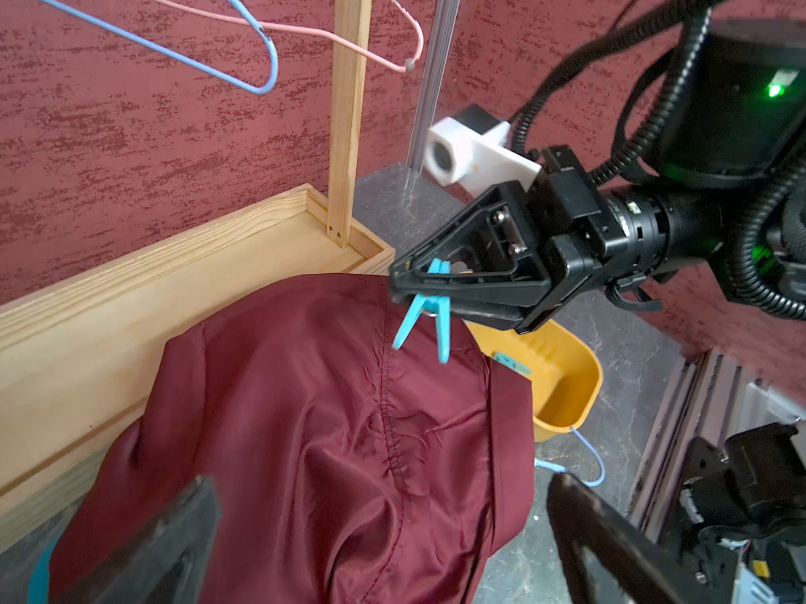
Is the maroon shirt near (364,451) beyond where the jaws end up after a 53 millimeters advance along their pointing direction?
yes
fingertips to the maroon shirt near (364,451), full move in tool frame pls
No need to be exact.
left 15 millimeters, down 138 millimeters, forward 130 millimeters
